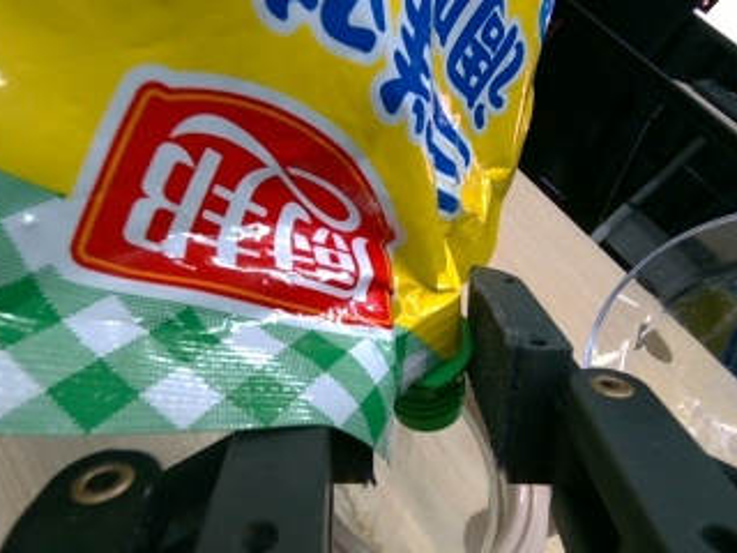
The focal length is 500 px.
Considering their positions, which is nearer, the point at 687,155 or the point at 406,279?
the point at 406,279

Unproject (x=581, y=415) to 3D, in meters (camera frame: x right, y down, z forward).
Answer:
(0.029, 0.019, 0.067)

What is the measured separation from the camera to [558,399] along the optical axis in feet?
0.254

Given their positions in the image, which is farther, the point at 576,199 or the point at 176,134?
the point at 576,199

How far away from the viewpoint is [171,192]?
0.065 metres

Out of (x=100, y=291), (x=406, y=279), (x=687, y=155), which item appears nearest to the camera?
(x=100, y=291)

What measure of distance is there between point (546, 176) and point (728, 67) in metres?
0.618

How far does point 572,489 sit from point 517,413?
0.013 m

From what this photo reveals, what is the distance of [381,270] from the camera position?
86 millimetres

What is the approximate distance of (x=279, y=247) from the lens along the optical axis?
0.244 feet

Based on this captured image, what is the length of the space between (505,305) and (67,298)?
0.068m

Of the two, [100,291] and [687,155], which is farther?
[687,155]

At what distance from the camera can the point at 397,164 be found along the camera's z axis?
82mm

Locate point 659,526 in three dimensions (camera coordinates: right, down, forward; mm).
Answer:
(29, 25, 48)

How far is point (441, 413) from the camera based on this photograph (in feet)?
0.333

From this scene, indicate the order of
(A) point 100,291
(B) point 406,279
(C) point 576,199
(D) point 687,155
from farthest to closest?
(C) point 576,199 > (D) point 687,155 > (B) point 406,279 > (A) point 100,291

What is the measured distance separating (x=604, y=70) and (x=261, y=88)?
1.876m

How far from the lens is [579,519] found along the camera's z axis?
69 millimetres

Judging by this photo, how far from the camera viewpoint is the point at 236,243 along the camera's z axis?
71 mm

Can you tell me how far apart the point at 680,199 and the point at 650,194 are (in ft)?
0.393

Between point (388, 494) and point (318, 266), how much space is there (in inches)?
6.64

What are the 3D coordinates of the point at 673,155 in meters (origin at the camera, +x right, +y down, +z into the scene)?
(0.938, -0.372, 1.508)

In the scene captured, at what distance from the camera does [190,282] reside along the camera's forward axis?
6.7 cm
